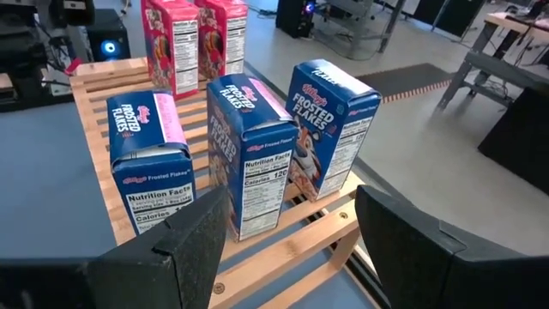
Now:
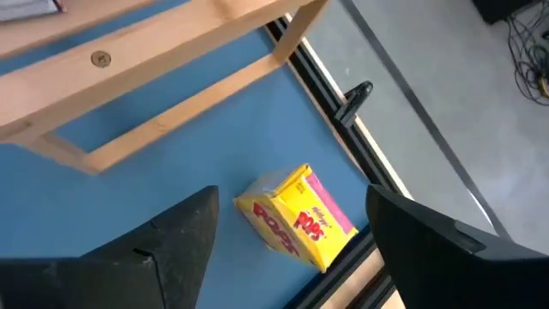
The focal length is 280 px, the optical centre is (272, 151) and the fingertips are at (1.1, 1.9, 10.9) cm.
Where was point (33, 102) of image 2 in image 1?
out of view
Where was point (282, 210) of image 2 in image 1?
out of view
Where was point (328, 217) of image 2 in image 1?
out of view
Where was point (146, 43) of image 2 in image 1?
[245, 275]
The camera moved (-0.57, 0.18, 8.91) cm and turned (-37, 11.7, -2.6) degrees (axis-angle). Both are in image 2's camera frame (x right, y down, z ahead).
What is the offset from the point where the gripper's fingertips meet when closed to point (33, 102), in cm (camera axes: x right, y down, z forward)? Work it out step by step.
In image 1: out of view, so can't triangulate
Depth ≈ 12.7 cm
Right of the camera ≈ -11.0 cm
Down from the camera ≈ -2.2 cm
From the fingertips = (right, down, depth) - fingertips = (-11.0, -2.2, 12.7) - (1.1, 1.9, 10.9) = (-12.1, -4.1, 1.8) cm
Between the fingers? no
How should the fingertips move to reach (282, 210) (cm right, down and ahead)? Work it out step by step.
In image 1: out of view, so can't triangulate
Depth ≈ 20.2 cm
Right of the camera = (x - centre x) · depth / focal length = (282 - 272) · 20.2 / 280 = 0.7 cm
Down from the camera = (y - centre y) · depth / focal length = (210 - 151) · 20.2 / 280 = 4.3 cm
From the fingertips = (right, down, depth) - fingertips = (0.7, 4.3, 20.2) - (1.1, 1.9, 10.9) = (-0.4, 2.4, 9.3) cm
Between the fingers? no
